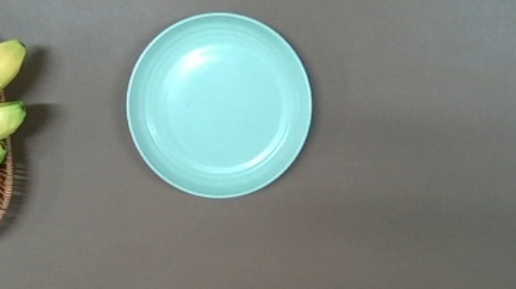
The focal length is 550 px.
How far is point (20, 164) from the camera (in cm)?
63.3
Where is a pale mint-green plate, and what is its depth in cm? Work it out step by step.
Position in the image: (219, 97)
Opposite edges: (219, 13), (219, 198)
Apparent size = 198 - 13 = 185 px
True size ≈ 19.9 cm
Distance = focal length × true size / apparent size = 550 × 19.9 / 185 = 59.2 cm
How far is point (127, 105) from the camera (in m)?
0.588
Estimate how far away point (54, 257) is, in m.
0.656
